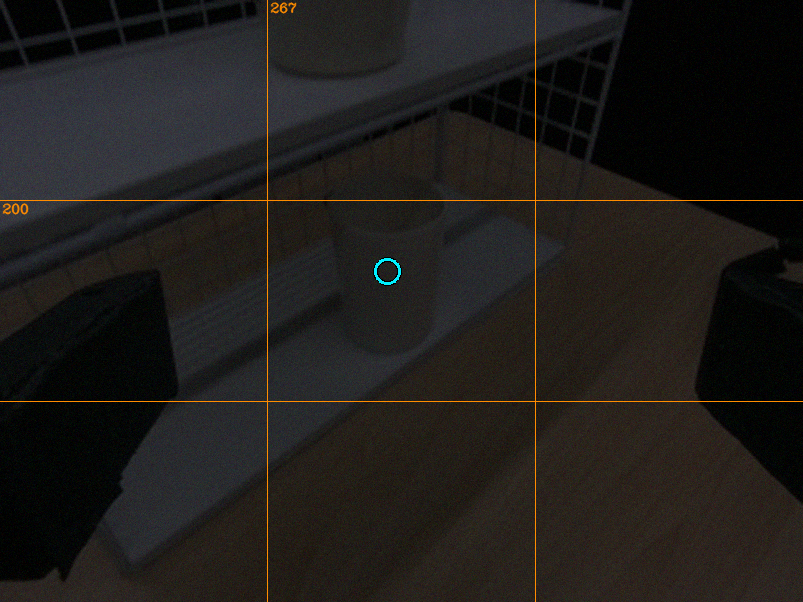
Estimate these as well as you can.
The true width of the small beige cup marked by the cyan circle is 6.1 centimeters.
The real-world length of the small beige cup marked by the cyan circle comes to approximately 11.9 centimeters.
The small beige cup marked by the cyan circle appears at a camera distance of 32.2 centimeters.
